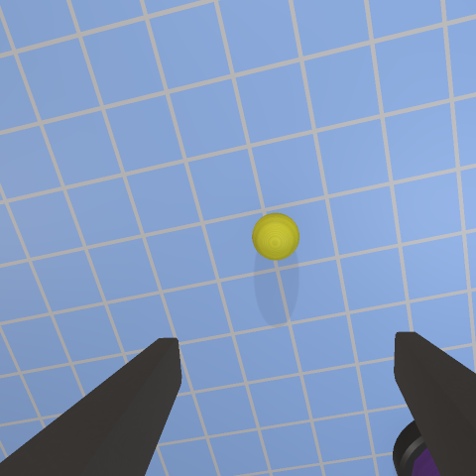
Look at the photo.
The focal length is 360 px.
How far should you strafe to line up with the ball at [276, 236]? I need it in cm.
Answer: The arm's lateral step to align the jaws with the ball at [276, 236] is 0.5cm left.
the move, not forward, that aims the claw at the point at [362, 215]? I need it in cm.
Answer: Getting the TCP in line with the point at [362, 215] takes 5.8cm right and 1.8cm up.
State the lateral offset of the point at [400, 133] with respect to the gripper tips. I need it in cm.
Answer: Measured sideways from the fingers, the position of the point at [400, 133] is 8.0cm right.
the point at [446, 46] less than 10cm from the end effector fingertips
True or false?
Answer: false
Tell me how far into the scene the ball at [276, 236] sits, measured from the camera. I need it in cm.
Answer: The estimated depth of the ball at [276, 236] from the camera is 23.3cm.
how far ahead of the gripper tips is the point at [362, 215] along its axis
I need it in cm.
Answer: The forward offset of the point at [362, 215] from the gripper's fingertips along the gripper's axis is 16.5cm.
